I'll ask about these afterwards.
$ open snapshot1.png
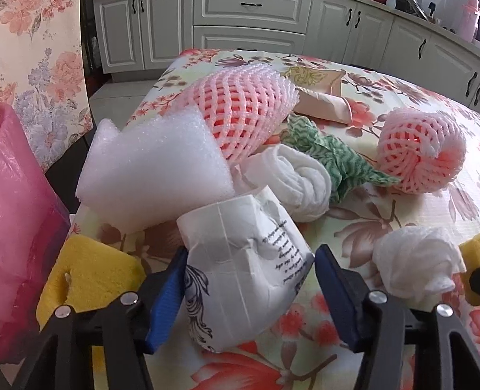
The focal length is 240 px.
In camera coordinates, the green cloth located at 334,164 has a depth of 16.1 cm.
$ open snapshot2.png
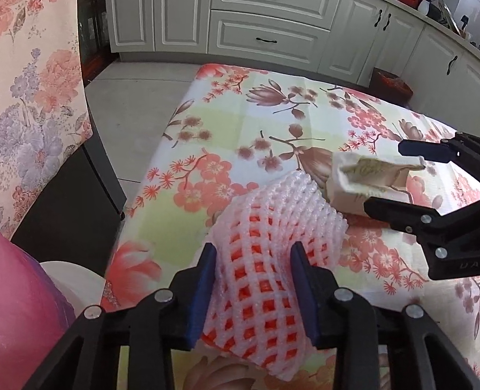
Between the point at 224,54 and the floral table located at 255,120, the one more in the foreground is the floral table located at 255,120.
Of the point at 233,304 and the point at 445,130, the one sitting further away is the point at 445,130.
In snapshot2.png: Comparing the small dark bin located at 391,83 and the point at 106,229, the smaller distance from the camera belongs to the point at 106,229.
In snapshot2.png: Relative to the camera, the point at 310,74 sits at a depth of 144.7 cm.
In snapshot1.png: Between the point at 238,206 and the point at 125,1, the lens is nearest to the point at 238,206.
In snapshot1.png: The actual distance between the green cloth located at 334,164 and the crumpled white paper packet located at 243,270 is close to 10.5 cm.
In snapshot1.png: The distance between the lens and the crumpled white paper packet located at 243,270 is 9.7 cm.
